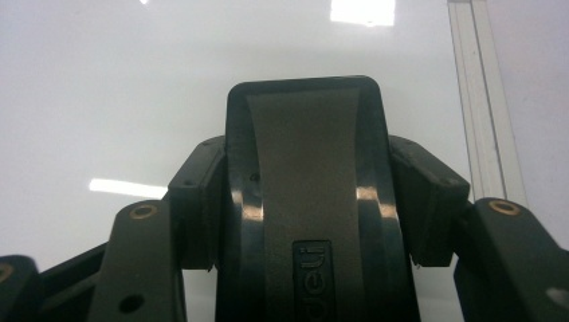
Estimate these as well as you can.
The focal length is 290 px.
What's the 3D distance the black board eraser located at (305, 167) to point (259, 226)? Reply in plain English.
~2.0 centimetres

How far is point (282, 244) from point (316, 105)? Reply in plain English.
roughly 4.2 centimetres

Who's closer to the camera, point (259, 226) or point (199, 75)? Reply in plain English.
Point (259, 226) is the nearer one.

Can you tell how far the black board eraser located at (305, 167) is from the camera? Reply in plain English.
Depth: 8.0 centimetres.

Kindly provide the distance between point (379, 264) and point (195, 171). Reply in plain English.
I get 5.1 centimetres.

